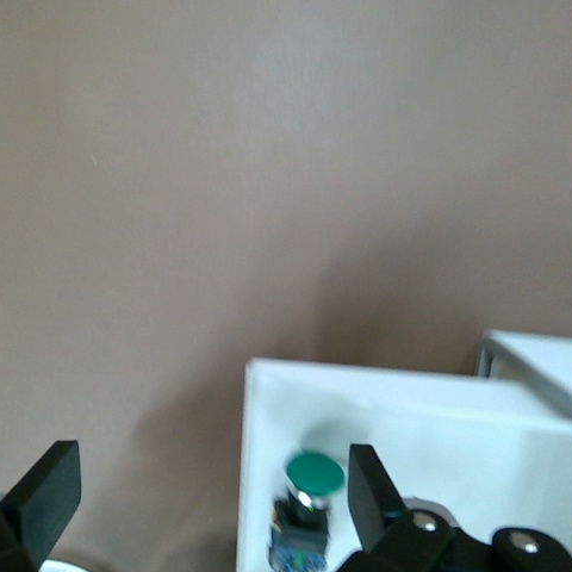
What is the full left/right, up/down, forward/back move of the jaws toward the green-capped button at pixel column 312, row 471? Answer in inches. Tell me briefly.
You'd move 2.0 inches right, 2.6 inches down and 4.4 inches forward.
